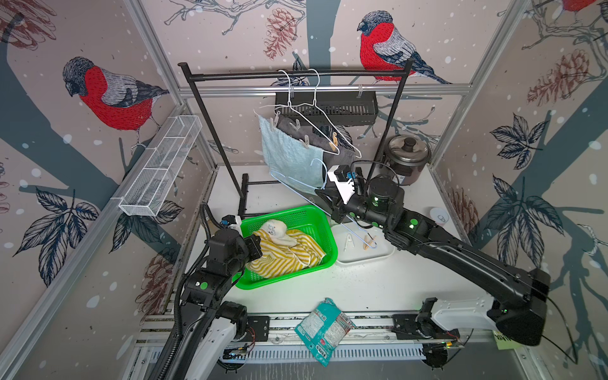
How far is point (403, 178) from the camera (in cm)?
106.0
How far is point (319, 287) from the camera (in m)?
0.84
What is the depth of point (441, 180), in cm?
121.3
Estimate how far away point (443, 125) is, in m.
1.10
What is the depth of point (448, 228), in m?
0.97
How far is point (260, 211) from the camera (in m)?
1.04
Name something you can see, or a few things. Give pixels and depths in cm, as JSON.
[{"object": "pink cup", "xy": [440, 216], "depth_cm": 95.7}, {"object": "orange clothespin on grey towel", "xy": [334, 137], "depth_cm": 74.4}, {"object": "teal snack packet", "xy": [326, 328], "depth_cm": 71.6}, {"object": "beige clothespin grey towel", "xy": [296, 127], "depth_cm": 81.8}, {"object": "white wire mesh shelf", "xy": [154, 180], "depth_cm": 75.5}]
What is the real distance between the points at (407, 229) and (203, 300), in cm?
45.1
